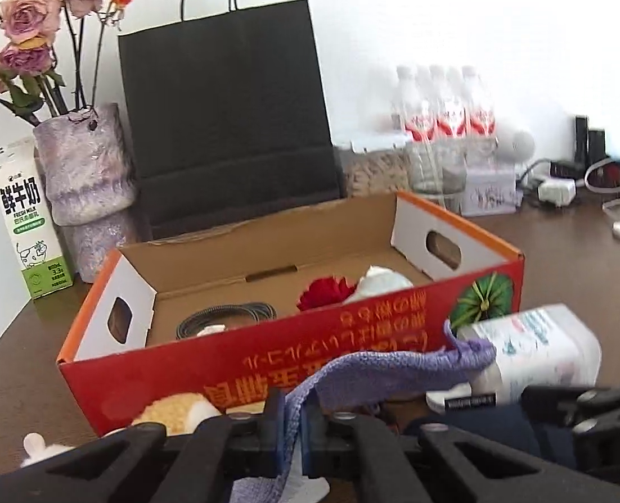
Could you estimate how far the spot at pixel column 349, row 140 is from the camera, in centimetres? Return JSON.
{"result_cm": 56.2}
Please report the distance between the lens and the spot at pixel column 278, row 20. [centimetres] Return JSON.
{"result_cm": 47.6}
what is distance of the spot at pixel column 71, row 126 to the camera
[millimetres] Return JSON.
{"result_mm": 453}
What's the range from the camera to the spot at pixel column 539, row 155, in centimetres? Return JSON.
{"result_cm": 73.5}
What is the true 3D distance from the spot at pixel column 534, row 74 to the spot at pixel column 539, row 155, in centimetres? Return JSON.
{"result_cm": 16.3}
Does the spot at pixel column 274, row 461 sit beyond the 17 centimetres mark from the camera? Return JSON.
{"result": false}
